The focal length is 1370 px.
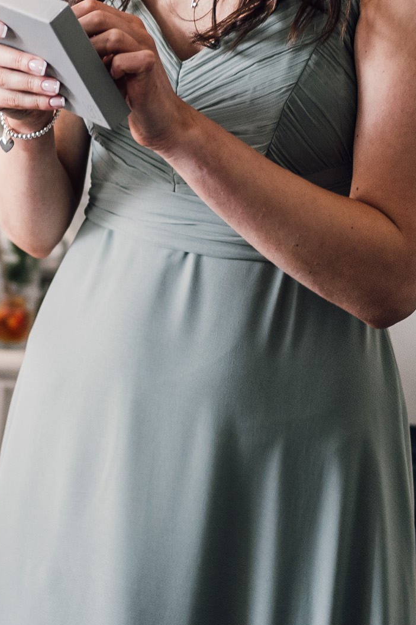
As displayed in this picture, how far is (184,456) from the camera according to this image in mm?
1076

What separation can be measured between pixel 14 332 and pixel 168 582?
3.70 ft

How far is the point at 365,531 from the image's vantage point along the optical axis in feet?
3.65

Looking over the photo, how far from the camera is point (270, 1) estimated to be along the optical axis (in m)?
1.04

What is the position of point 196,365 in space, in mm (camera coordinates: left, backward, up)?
(9, -1073, -41)

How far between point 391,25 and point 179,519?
1.36ft

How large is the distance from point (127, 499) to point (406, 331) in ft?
5.45

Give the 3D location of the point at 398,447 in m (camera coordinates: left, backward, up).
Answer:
(-0.16, -1.16, -0.11)

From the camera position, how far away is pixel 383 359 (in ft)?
3.76

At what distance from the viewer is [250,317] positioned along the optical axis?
1079mm

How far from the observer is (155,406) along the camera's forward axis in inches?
42.6

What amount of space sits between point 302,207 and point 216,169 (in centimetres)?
7

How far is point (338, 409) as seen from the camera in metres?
1.09

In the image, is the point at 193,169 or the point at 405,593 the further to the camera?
the point at 405,593

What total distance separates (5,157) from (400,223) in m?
0.34

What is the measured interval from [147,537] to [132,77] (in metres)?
0.38

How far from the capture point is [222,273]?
109 centimetres

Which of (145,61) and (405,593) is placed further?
(405,593)

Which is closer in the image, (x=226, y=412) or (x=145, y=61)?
(x=145, y=61)

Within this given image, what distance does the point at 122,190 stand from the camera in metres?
1.14

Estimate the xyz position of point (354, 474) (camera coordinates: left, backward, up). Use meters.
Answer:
(-0.12, -1.09, -0.13)
